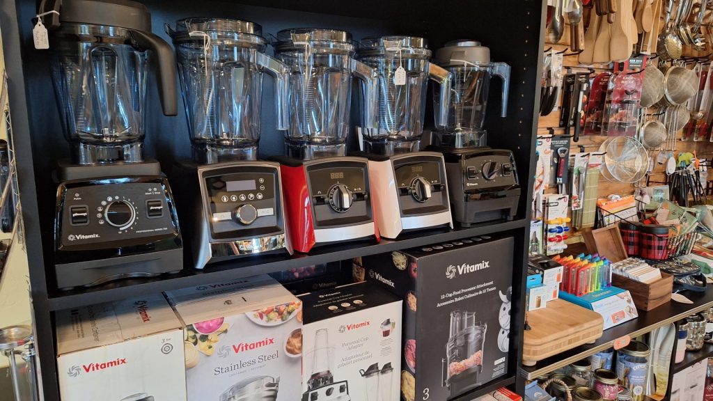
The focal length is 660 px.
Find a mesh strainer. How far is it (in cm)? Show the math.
Location: (624, 160)
Edges: (604, 141), (643, 177)
Size in the image = sqrt((643 - 604)^2 + (177 - 141)^2) = 53 px
Real size ≈ 17.7 cm
Distance = focal length * real size / size in the image = 660 * 17.7 / 53 = 220.4 cm
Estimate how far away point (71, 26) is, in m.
0.960
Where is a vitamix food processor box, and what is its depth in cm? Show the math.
Location: (450, 312)
Edges: (449, 398), (450, 242)
Size in the image = sqrt((450 - 449)^2 + (398 - 242)^2) = 156 px
Real size ≈ 30.8 cm
Distance = focal length * real size / size in the image = 660 * 30.8 / 156 = 130.3 cm
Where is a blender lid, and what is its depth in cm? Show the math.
Location: (218, 29)
Edges: (169, 28), (262, 31)
Size in the image = sqrt((262 - 169)^2 + (31 - 28)^2) = 93 px
Real size ≈ 15.6 cm
Distance = focal length * real size / size in the image = 660 * 15.6 / 93 = 110.7 cm
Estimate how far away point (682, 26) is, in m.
2.286
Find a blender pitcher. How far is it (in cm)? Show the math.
Location: (225, 86)
Edges: (215, 18), (237, 159)
Size in the image = sqrt((237 - 215)^2 + (159 - 18)^2) = 143 px
Real size ≈ 25.0 cm
Distance = focal length * real size / size in the image = 660 * 25.0 / 143 = 115.4 cm
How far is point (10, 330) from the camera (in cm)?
91.3
